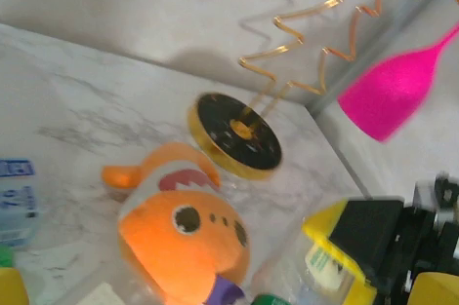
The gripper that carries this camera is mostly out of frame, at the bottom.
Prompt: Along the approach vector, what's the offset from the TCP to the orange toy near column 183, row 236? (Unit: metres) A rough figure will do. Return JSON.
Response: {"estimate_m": 0.15}

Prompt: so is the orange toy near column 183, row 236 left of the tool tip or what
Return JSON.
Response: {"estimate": true}

